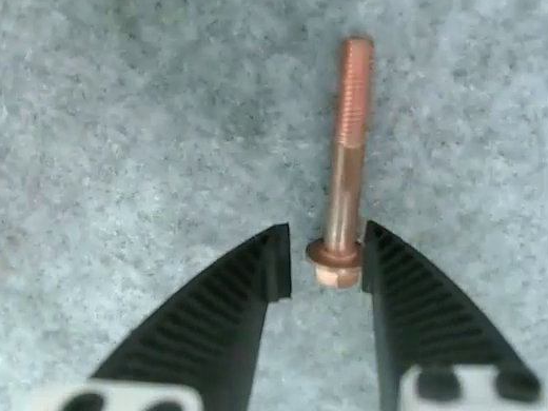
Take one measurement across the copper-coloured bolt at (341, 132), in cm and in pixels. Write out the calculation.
Actual size ≈ 7.5 cm
Opposite edges: (332, 284), (347, 38)
Size in the image = √((347 − 332)² + (284 − 38)²) = 246 px
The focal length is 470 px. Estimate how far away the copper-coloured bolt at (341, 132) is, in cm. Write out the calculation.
Depth = focal length × actual size / size in the image = 470 × 7.5 / 246 = 14.3 cm
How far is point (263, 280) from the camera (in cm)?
11.4
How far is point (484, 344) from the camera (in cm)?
8.6
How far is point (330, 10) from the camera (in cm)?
13.3
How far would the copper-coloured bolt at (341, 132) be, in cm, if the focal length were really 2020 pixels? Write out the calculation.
Depth = focal length × actual size / size in the image = 2020 × 7.5 / 246 = 61.6 cm
